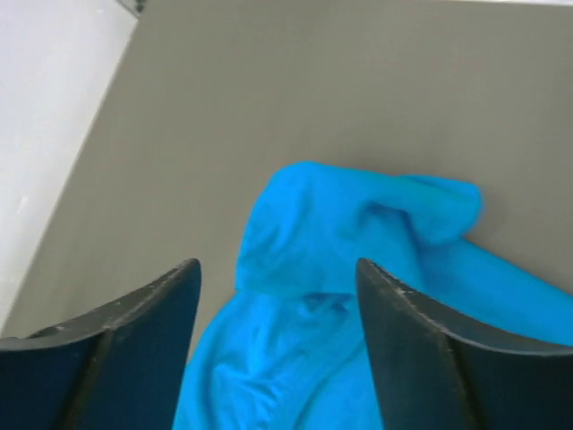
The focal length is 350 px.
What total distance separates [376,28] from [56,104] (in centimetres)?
44.0

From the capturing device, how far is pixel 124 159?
0.420m

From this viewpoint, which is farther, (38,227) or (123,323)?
(38,227)

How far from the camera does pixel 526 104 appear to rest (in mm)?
245

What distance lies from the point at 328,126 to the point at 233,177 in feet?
0.340

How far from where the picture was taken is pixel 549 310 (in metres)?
0.214

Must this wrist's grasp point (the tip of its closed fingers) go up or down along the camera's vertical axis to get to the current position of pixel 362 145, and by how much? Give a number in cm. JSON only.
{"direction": "up", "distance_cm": 8.0}

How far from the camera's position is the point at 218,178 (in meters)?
0.351

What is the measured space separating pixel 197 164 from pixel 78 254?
0.194 m

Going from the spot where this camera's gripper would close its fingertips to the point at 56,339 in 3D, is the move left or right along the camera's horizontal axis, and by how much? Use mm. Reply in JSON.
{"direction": "left", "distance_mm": 39}

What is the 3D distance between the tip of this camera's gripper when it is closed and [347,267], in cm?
12.7

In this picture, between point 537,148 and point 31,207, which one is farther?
point 31,207

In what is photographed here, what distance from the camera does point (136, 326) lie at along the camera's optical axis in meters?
0.084

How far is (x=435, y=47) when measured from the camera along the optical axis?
0.282 metres

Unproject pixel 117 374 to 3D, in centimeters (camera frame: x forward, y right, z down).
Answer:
(7.5, -3.7, 3.4)

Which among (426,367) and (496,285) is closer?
(426,367)

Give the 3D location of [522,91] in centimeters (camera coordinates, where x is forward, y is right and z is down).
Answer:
(24.8, 16.9, -9.0)

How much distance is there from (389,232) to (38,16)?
0.502m

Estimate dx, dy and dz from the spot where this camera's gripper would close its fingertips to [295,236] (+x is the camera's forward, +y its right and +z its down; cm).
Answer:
(12.8, 1.0, -0.5)

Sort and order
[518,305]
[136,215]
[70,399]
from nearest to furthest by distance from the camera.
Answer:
[70,399] < [518,305] < [136,215]

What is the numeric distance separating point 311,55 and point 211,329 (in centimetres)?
27.0

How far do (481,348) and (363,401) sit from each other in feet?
0.714

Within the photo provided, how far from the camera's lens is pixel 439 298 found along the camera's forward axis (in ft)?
0.791

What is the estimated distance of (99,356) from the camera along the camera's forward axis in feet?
0.222

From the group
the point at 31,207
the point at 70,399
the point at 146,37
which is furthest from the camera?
the point at 31,207

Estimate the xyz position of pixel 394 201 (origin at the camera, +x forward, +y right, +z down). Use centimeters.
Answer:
(24.7, 7.6, -1.2)

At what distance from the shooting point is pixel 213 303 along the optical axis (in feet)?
1.058
